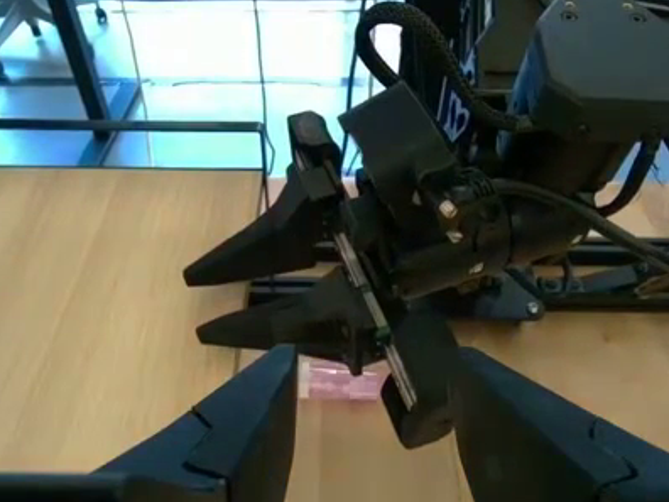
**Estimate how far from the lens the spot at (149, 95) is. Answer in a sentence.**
Seen from the camera, the spot at (149, 95) lies at a depth of 233.2 centimeters.

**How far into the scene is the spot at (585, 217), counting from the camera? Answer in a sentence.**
The camera depth at the spot at (585, 217) is 24.5 centimeters.

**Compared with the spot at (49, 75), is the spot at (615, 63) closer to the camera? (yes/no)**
yes

